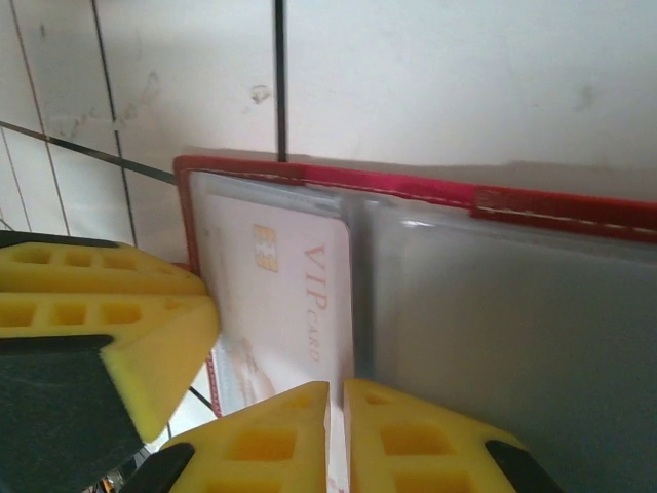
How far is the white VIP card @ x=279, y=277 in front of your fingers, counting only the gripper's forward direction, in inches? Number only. 0.9
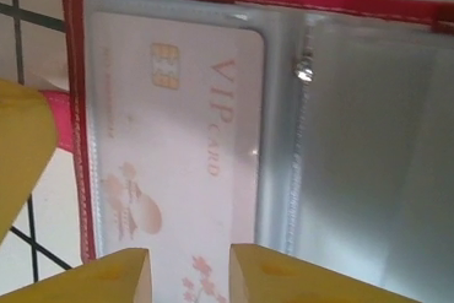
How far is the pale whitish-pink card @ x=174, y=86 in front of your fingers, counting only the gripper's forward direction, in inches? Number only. 1.8
